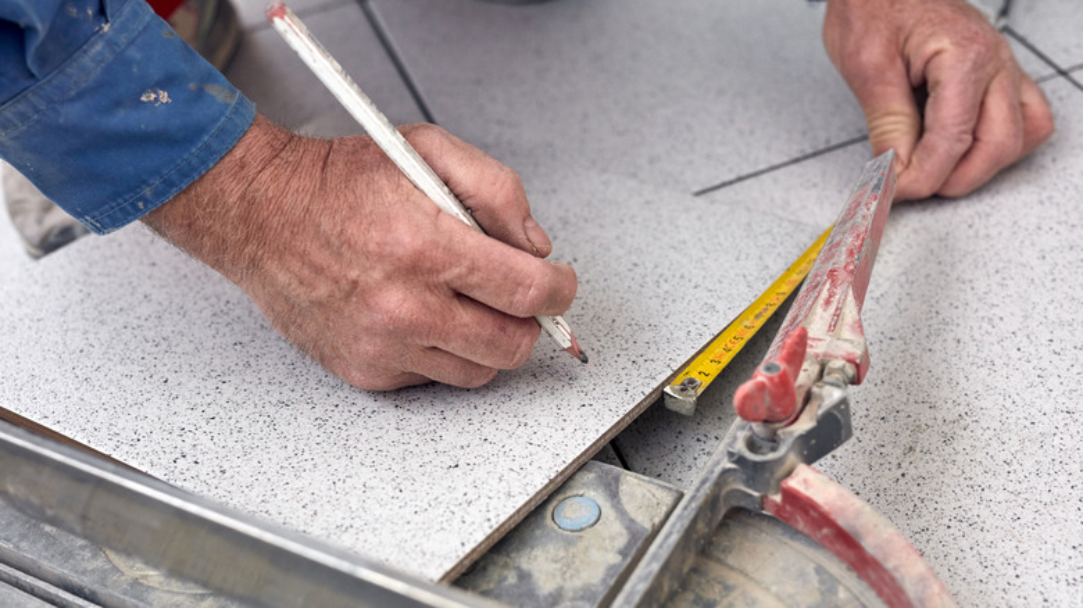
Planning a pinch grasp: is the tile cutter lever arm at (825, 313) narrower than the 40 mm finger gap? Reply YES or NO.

YES

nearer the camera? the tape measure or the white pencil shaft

The white pencil shaft

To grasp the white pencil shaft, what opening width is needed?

8 mm

